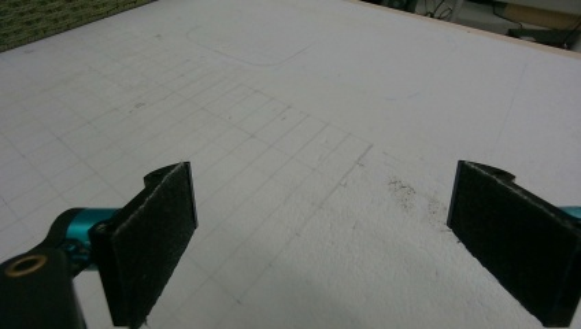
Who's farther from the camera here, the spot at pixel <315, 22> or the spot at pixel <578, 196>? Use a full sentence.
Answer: Of the spot at pixel <315, 22> and the spot at pixel <578, 196>, the more distant from the viewpoint is the spot at pixel <315, 22>.
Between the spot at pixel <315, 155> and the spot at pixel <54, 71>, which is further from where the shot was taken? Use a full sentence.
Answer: Of the spot at pixel <54, 71> and the spot at pixel <315, 155>, the one sitting further away is the spot at pixel <54, 71>.
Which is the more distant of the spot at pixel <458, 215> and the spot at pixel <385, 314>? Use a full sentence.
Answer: Seen from the camera, of the spot at pixel <458, 215> and the spot at pixel <385, 314> the further one is the spot at pixel <385, 314>.
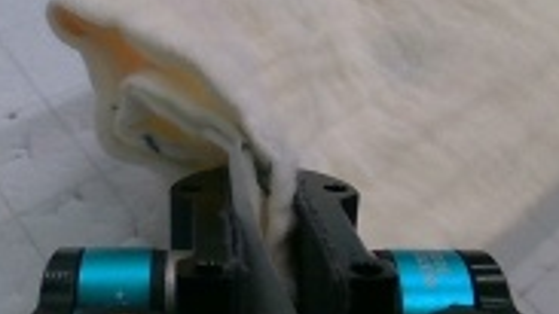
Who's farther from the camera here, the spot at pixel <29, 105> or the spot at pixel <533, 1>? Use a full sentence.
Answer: Of the spot at pixel <29, 105> and the spot at pixel <533, 1>, the more distant from the viewpoint is the spot at pixel <533, 1>.
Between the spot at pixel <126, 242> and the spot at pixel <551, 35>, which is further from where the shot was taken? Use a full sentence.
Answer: Of the spot at pixel <551, 35> and the spot at pixel <126, 242>, the one sitting further away is the spot at pixel <551, 35>.
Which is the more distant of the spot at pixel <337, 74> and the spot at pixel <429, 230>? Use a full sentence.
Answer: Seen from the camera, of the spot at pixel <337, 74> and the spot at pixel <429, 230> the further one is the spot at pixel <337, 74>.
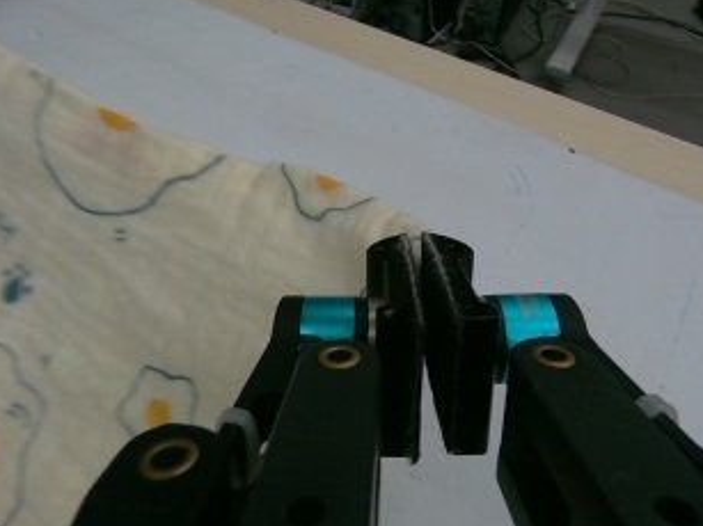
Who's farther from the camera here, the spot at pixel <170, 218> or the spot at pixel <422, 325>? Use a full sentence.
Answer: Of the spot at pixel <170, 218> and the spot at pixel <422, 325>, the more distant from the viewpoint is the spot at pixel <170, 218>.
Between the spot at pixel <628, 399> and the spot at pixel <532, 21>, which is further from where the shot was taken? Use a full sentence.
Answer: Of the spot at pixel <532, 21> and the spot at pixel <628, 399>, the one sitting further away is the spot at pixel <532, 21>.
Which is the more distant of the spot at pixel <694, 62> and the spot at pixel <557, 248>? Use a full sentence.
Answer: Seen from the camera, of the spot at pixel <694, 62> and the spot at pixel <557, 248> the further one is the spot at pixel <694, 62>.
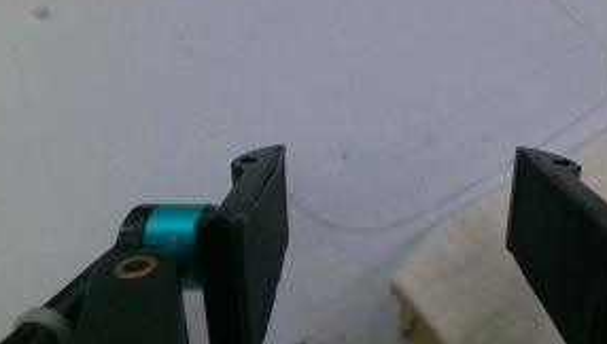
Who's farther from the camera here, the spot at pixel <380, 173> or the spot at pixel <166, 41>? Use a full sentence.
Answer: Of the spot at pixel <380, 173> and the spot at pixel <166, 41>, the more distant from the viewpoint is the spot at pixel <166, 41>.
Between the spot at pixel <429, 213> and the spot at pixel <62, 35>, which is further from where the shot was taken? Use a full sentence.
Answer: Of the spot at pixel <62, 35> and the spot at pixel <429, 213>, the one sitting further away is the spot at pixel <62, 35>.
